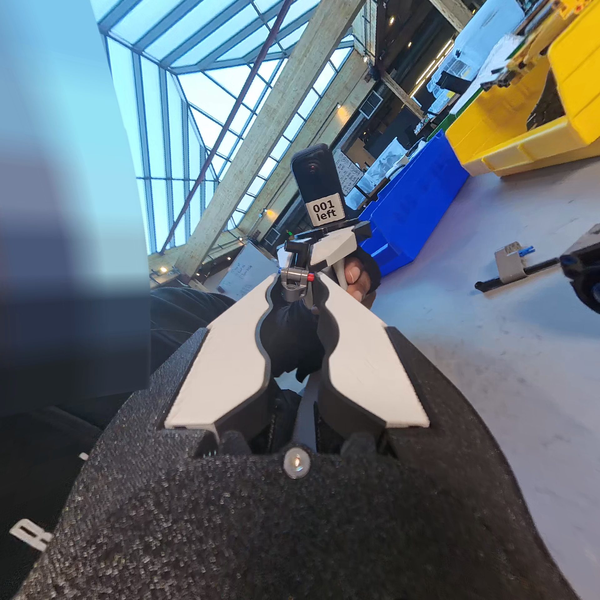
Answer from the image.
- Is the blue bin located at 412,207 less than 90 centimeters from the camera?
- Yes.
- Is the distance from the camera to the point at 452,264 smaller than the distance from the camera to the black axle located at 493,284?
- No.
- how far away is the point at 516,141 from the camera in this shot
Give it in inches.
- It's roughly 10.1 inches from the lens.
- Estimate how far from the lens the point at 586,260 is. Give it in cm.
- It's 11.2 centimeters away.
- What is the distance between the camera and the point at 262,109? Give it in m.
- Its depth is about 4.492 meters.
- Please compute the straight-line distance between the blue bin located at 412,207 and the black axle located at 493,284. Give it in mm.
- That's roughly 262 millimeters.
